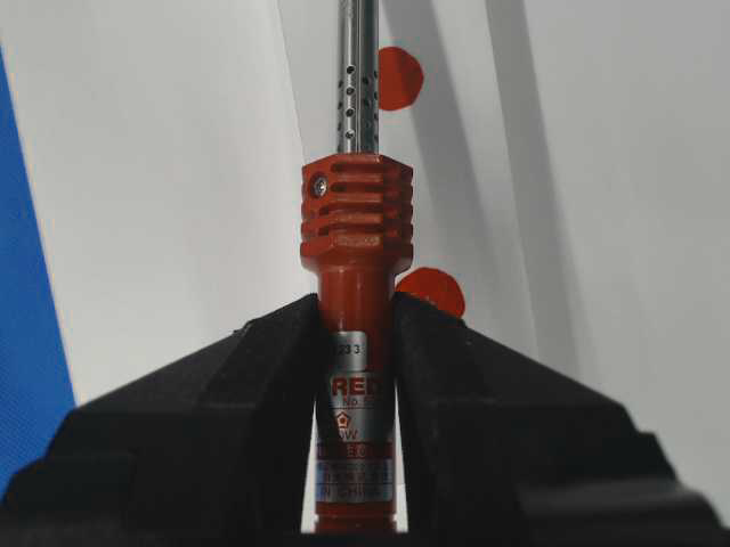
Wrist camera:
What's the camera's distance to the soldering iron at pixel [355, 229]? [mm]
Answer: It's 150 millimetres away.
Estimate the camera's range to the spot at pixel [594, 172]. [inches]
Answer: Estimated at 8.6 inches.
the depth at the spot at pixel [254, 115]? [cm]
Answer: The spot at pixel [254, 115] sits about 22.5 centimetres away.
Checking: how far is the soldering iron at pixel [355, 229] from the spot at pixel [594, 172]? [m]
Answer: That's roughly 0.100 metres.
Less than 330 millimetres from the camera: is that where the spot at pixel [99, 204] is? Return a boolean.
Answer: true
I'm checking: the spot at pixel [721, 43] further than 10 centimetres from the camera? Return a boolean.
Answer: true
